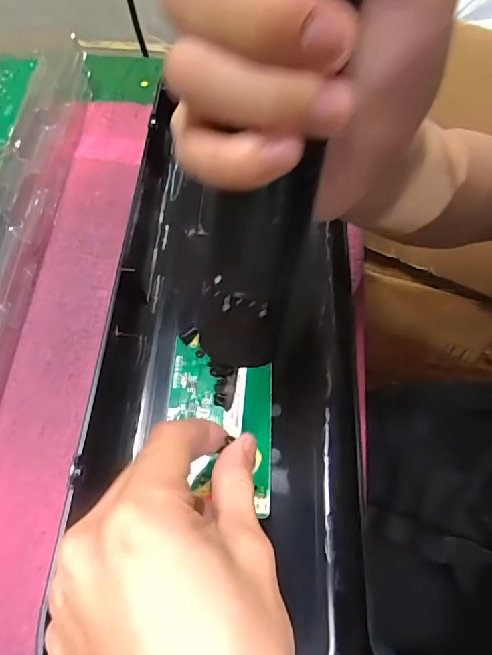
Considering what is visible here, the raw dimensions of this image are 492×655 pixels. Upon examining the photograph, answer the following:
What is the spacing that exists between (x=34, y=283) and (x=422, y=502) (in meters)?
0.376

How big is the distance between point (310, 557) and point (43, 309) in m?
0.232

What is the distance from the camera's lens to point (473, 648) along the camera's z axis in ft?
1.210

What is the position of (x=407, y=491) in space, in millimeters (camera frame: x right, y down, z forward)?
(150, 154, 430)

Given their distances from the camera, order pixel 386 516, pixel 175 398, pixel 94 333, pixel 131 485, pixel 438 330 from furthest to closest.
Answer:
pixel 438 330
pixel 386 516
pixel 94 333
pixel 175 398
pixel 131 485

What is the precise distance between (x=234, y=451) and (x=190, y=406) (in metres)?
0.072

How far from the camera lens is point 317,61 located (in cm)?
11.8

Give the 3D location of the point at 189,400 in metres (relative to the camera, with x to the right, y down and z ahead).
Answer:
(-0.033, 0.043, 0.264)

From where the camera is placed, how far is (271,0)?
0.362ft

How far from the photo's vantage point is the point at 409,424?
47.1 centimetres

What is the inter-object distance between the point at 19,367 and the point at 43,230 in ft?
0.367

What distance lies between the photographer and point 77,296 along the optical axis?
0.312 meters

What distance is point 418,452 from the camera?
0.451m

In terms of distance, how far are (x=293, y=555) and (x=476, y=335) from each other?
47.8cm

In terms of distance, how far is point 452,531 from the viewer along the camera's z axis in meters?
0.378

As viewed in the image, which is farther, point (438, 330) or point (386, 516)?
point (438, 330)

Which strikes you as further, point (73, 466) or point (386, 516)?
point (386, 516)

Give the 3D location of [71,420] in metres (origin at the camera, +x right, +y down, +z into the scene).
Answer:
(-0.105, 0.056, 0.267)

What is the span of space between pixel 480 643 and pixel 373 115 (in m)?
0.416

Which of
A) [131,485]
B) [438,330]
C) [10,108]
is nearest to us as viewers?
[131,485]

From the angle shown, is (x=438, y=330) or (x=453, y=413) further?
(x=438, y=330)

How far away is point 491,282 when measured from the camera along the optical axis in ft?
1.835

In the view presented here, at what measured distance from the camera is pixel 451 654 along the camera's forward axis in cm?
37.1
